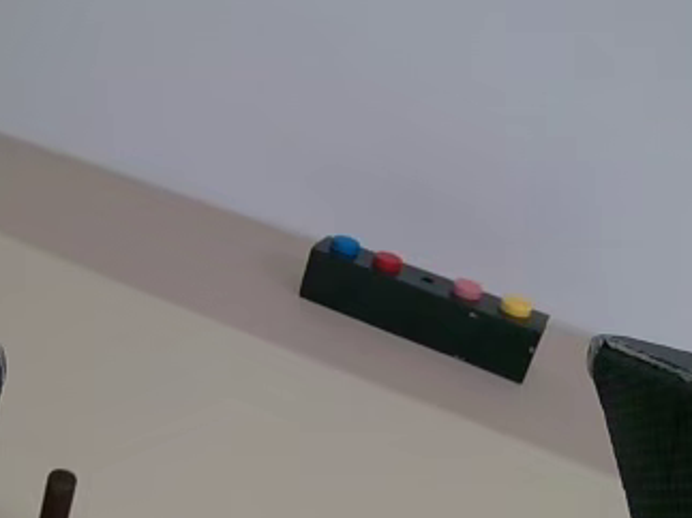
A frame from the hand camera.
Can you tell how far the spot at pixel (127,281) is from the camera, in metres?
0.575 m

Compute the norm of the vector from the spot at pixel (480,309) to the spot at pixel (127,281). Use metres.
0.243 m

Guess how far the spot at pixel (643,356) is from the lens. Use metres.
0.096 m

